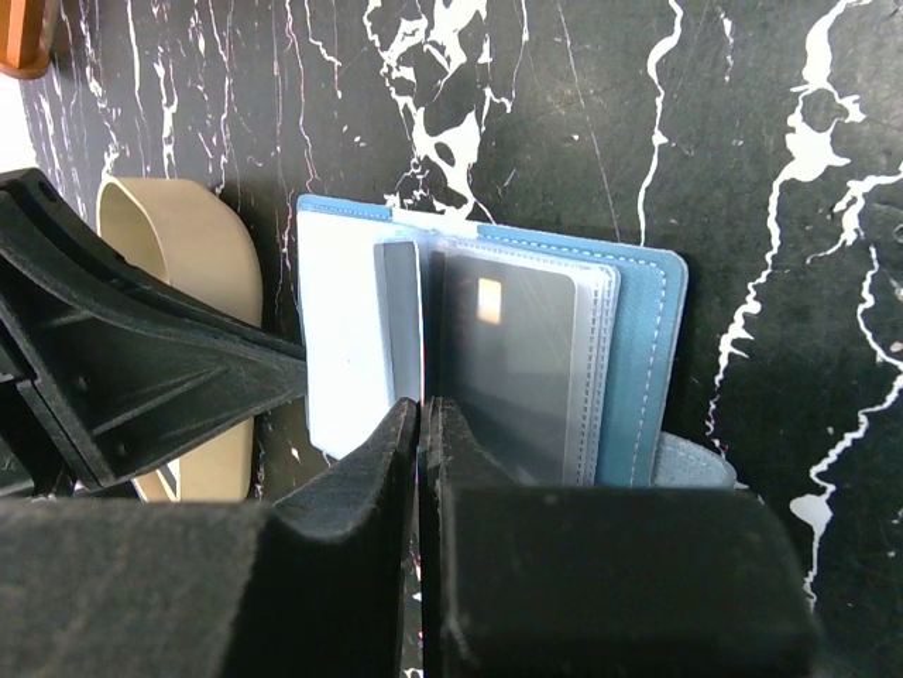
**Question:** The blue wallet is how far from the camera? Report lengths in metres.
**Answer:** 0.196 m

